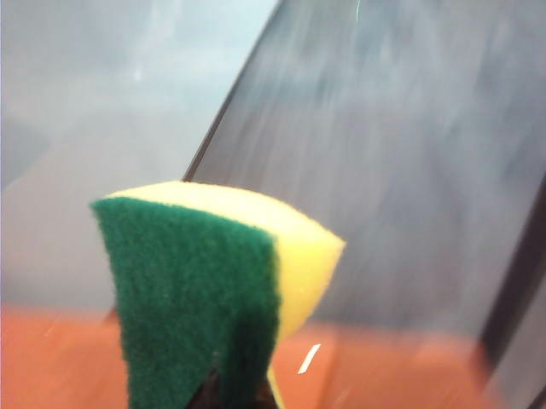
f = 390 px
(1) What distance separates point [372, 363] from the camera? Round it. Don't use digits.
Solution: Thirty-eight centimetres.
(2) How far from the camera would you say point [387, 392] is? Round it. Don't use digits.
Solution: Thirty-six centimetres.
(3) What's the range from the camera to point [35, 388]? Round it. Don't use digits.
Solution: Forty-one centimetres.
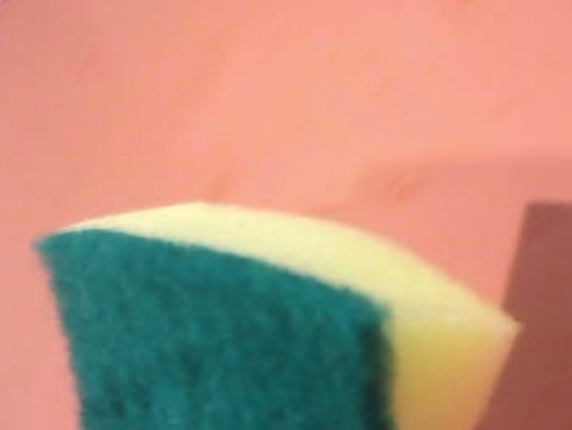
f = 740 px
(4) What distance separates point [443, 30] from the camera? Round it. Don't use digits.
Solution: Twenty-five centimetres.
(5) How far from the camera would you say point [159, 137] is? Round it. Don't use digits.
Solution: Thirty-five centimetres.
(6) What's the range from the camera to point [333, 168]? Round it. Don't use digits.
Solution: Twenty-seven centimetres.
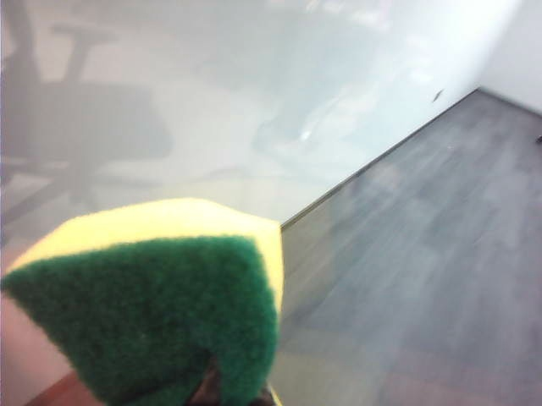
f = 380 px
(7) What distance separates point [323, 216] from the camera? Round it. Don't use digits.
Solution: Two hundred three centimetres.
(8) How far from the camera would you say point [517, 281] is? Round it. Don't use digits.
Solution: Two hundred three centimetres.
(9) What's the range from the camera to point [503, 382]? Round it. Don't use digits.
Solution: One hundred forty-four centimetres.
